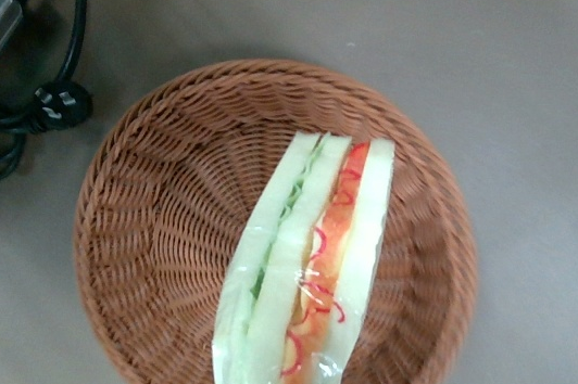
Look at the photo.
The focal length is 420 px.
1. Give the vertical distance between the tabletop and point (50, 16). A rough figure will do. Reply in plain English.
It's 0in up.
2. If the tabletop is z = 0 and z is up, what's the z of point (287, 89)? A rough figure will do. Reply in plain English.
It's 2in up.
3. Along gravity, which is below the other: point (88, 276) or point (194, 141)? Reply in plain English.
It's point (194, 141).
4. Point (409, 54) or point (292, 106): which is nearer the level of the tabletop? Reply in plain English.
Point (409, 54) is lower.
